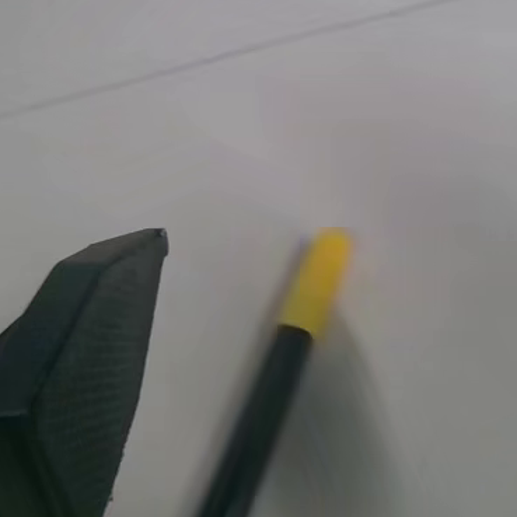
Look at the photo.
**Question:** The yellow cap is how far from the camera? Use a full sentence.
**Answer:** The distance between the lens and the yellow cap is 15.6 centimetres.

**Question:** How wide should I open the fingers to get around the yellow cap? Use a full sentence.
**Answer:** The yellow cap measures 1.3 centimetres across.

